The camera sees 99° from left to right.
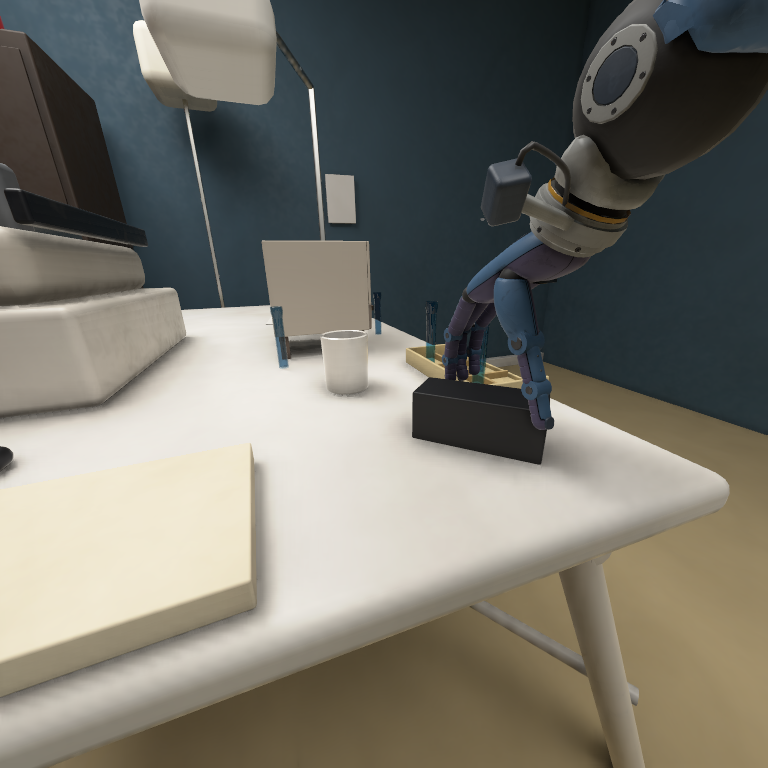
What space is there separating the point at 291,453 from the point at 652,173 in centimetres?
34.8

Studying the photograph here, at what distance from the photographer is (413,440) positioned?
0.353 meters

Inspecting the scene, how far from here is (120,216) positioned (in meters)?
1.816

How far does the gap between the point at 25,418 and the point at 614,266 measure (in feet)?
10.581

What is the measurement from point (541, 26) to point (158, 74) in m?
2.652

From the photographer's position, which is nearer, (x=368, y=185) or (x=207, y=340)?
(x=207, y=340)

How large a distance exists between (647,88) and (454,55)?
302.9 cm

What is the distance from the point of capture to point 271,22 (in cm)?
69.8

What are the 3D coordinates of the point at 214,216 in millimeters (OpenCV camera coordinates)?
(-1102, -1089, 2102)

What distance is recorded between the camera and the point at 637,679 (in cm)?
77.2

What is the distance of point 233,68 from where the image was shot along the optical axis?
0.748 metres

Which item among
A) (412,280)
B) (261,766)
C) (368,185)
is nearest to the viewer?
(261,766)

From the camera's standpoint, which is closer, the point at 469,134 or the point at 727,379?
the point at 727,379

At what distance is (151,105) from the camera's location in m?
1.845

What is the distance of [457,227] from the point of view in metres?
2.648

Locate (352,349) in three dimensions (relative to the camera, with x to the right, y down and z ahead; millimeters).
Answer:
(-45, -49, 458)

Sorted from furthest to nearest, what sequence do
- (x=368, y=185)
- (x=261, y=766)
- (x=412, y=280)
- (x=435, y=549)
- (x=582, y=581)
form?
(x=412, y=280), (x=368, y=185), (x=261, y=766), (x=582, y=581), (x=435, y=549)

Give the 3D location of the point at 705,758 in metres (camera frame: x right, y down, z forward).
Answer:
(0.644, 0.750, 0.647)

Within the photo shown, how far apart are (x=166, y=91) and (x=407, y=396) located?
2148mm

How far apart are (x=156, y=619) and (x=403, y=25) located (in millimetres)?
3141

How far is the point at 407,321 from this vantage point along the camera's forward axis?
9.072 ft

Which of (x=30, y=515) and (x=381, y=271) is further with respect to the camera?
(x=381, y=271)

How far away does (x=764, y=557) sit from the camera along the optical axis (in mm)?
1080
